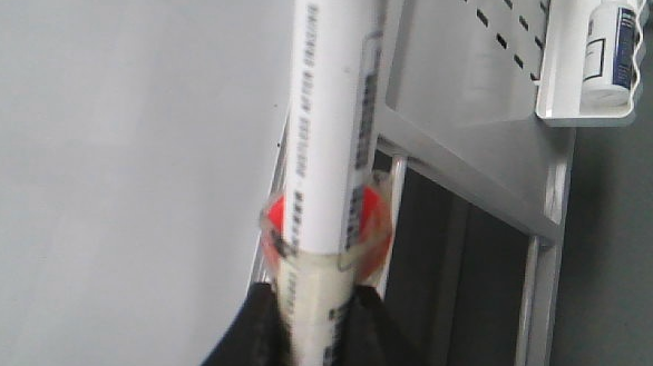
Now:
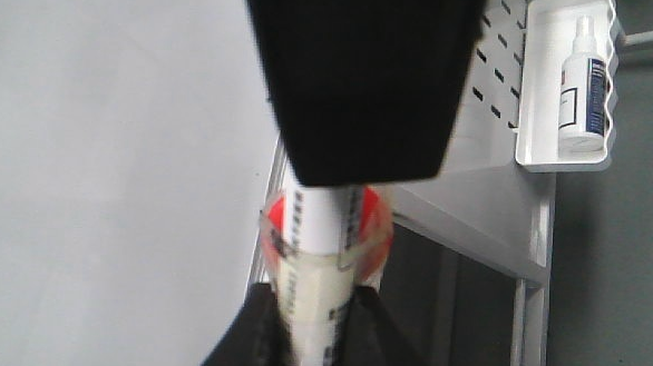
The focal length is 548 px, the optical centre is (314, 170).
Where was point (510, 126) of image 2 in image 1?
[532, 78]
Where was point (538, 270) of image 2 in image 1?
[552, 227]
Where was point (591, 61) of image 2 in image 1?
[621, 11]
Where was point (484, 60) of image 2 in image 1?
[510, 6]
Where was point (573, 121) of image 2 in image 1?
[599, 74]
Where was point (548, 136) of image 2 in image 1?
[572, 88]
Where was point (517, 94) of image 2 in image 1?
[541, 44]
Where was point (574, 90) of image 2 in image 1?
[601, 41]
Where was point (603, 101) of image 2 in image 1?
[631, 53]
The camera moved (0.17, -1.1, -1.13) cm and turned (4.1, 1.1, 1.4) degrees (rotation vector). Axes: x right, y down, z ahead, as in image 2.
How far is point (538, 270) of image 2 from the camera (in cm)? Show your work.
Match in image 1: (552, 227)
Lens distortion: small
Corrected for the turn = (552, 227) rotated by (-4.1, -1.1, -1.4) degrees = (544, 261)
Shift in y = 261 - 270 = -9 px, too small to triangulate
Depth ≈ 58.3 cm
